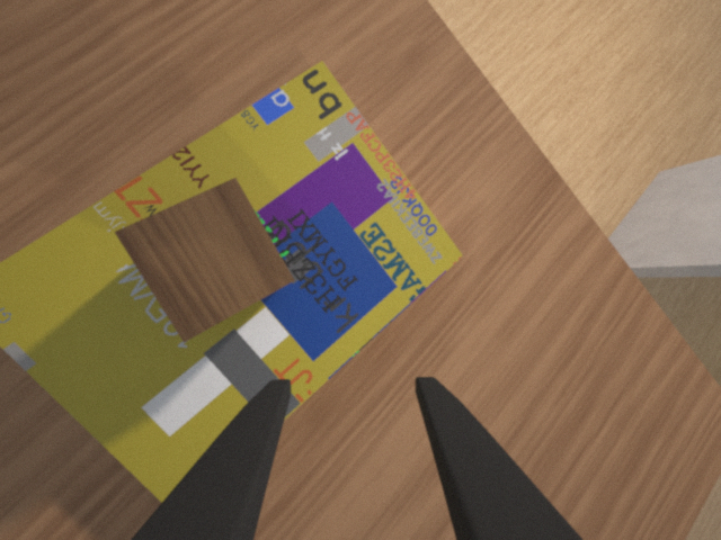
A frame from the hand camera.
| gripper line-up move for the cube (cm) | left 5, then up 4 |
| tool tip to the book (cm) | 6 |
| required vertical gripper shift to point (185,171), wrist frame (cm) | up 7 |
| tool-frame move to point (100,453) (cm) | left 11, then down 6, then forward 3 |
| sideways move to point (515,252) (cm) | right 11 |
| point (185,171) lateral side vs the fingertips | left |
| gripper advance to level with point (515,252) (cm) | 12 |
